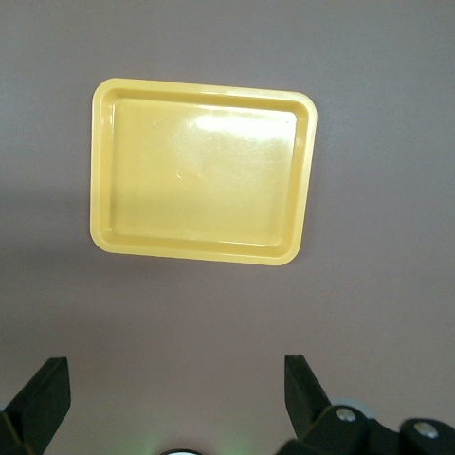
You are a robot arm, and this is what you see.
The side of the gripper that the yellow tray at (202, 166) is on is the right.
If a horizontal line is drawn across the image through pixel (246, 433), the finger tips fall above it.
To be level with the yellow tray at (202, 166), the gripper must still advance 434 mm.
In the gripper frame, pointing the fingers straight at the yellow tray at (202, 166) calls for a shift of 17 mm to the right and 110 mm up.
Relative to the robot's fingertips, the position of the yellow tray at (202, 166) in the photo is higher.
